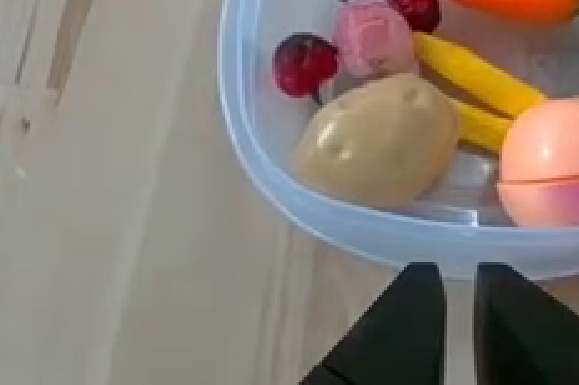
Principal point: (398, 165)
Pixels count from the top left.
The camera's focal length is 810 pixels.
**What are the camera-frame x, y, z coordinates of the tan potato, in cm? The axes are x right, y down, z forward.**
[-0.7, -0.8, 27.2]

